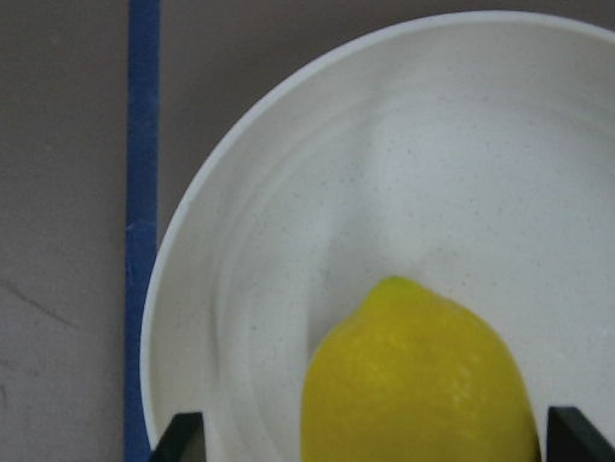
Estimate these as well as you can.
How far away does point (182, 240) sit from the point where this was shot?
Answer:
It's roughly 6.3 inches from the lens.
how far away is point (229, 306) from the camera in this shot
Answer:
Its depth is about 7.0 inches.
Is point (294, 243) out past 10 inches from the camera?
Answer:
No
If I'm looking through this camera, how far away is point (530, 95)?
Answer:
6.7 inches or so.
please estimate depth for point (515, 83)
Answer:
It's 6.6 inches away.
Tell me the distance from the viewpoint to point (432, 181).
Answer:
Around 7.0 inches.
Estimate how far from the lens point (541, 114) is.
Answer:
Roughly 6.8 inches.
